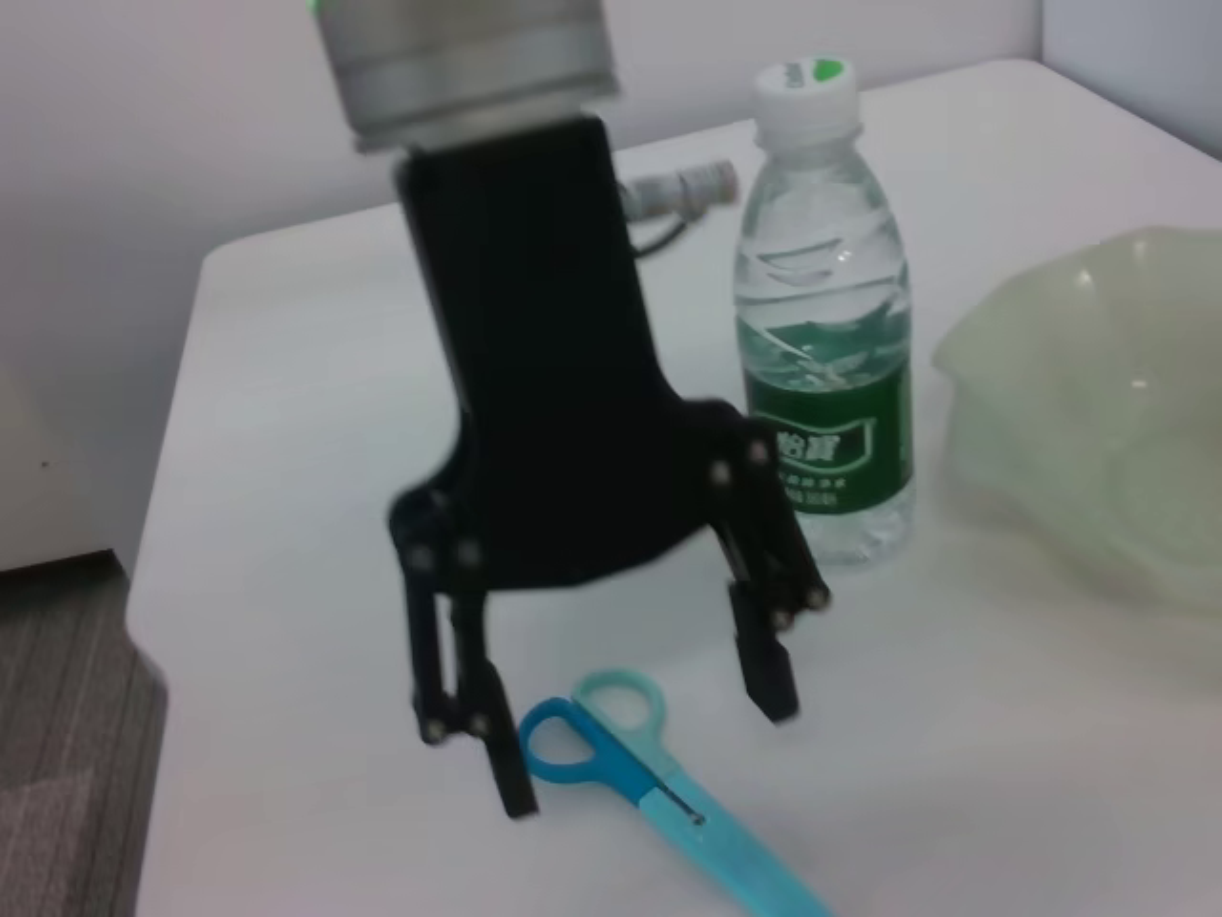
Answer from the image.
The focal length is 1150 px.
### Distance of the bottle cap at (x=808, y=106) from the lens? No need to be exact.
I'd say 34 cm.

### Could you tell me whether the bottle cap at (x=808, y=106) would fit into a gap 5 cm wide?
yes

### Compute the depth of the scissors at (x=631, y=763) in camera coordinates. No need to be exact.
Roughly 37 cm from the viewpoint.

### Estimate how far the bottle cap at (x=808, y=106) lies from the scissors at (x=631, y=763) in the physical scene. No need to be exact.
Straight line: 21 cm.

